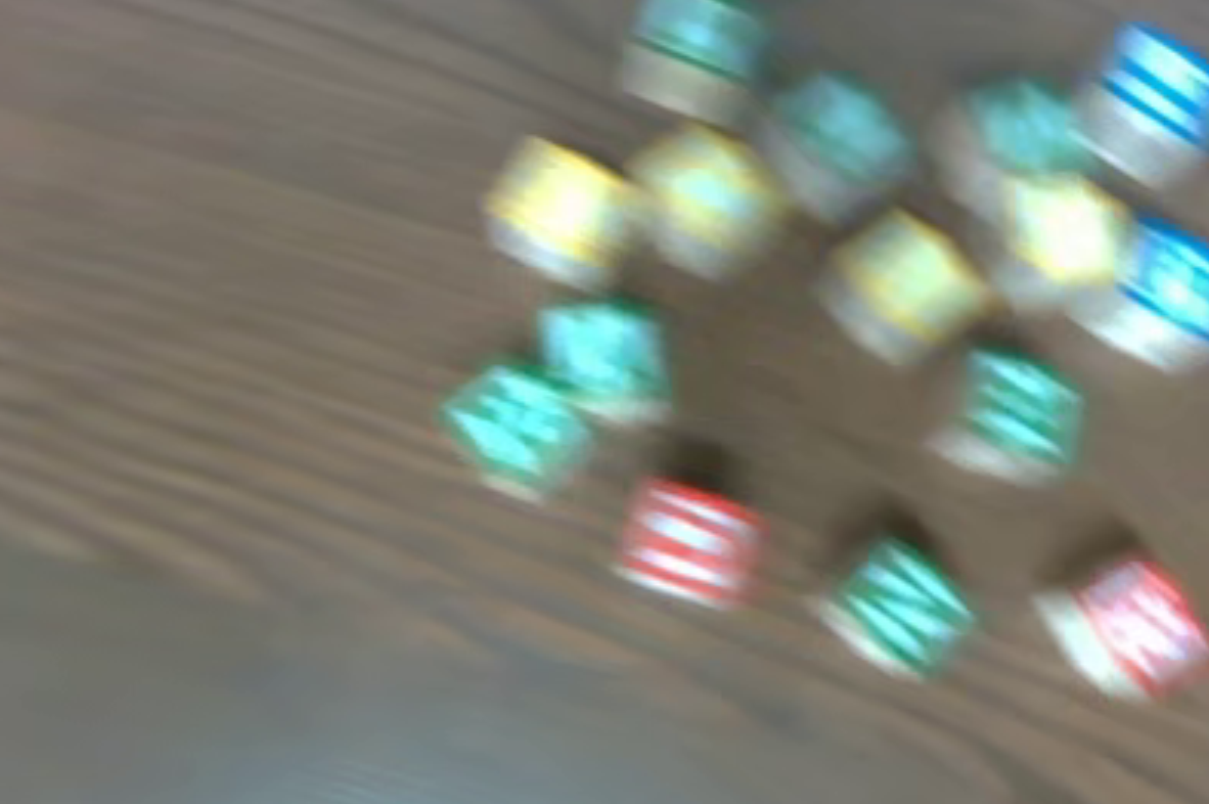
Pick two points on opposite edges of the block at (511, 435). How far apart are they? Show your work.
Physical size ≈ 3.5 cm
Endpoints: (473, 465), (562, 395)
Size in pixels = √((562 − 473)² + (465 − 395)²) = 113 px
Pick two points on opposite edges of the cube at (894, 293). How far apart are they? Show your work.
Physical size ≈ 4.4 cm
Endpoints: (849, 330), (954, 245)
Size in pixels = √((954 − 849)² + (330 − 245)²) = 135 px
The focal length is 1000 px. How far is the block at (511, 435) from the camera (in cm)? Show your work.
Distance = focal length × physical size / size in pixels = 1000 × 3.5 / 113 = 31.0 cm
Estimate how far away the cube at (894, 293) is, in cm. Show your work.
Distance = focal length × physical size / size in pixels = 1000 × 4.4 / 135 = 32.6 cm
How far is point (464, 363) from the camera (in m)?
0.343
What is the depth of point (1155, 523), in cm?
35.2
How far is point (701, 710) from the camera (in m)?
0.333
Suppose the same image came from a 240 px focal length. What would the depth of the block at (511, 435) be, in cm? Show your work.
Distance = focal length × physical size / size in pixels = 240 × 3.5 / 113 = 7.4 cm
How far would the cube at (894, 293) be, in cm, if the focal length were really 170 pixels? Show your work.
Distance = focal length × physical size / size in pixels = 170 × 4.4 / 135 = 5.5 cm
